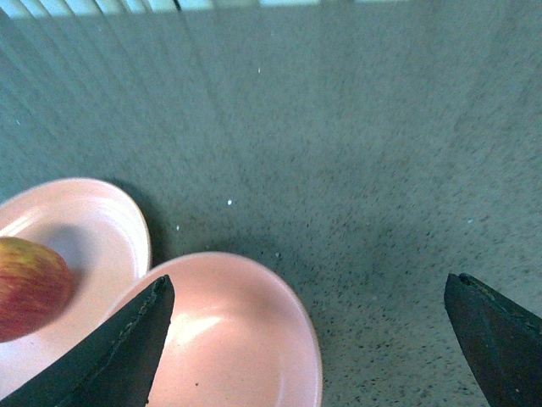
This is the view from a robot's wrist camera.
Depth reading at the pink bowl at pixel (246, 340)? Answer in millimeters.
=> 231
In this picture, how far from the camera is the spot at (344, 20)? Answer in millimeters.
=> 385
please estimate depth for the spot at (470, 74)
Answer in millimeters.
=> 312
ok so the spot at (97, 363) and the spot at (382, 51), which one is further away from the camera in this shot
=> spot at (382, 51)
What's the straight distance from the spot at (470, 74) over to the pink bowl at pixel (246, 340)? Answer in millimeters.
=> 307
